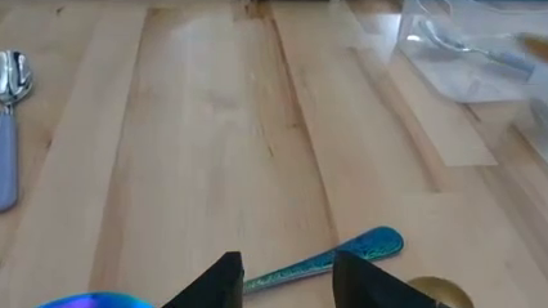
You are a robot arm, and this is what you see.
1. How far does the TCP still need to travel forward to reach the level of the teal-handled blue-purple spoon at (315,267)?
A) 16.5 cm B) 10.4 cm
B
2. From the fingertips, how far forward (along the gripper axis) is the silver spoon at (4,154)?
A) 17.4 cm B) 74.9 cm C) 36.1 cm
A
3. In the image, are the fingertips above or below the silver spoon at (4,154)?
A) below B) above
A
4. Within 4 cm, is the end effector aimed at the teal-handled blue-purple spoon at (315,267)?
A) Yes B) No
B
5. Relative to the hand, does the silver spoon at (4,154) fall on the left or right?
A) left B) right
A
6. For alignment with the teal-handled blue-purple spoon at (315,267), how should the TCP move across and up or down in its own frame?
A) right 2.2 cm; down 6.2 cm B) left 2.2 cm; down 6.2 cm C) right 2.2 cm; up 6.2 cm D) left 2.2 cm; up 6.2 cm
A
